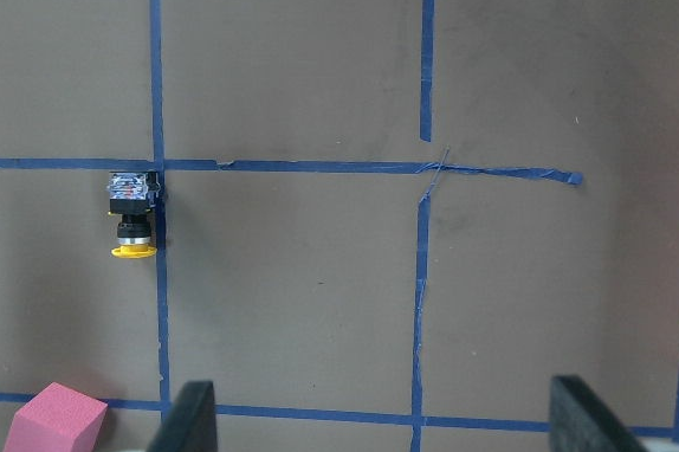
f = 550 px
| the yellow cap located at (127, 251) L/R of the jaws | left |
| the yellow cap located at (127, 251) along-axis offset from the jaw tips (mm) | 322 |
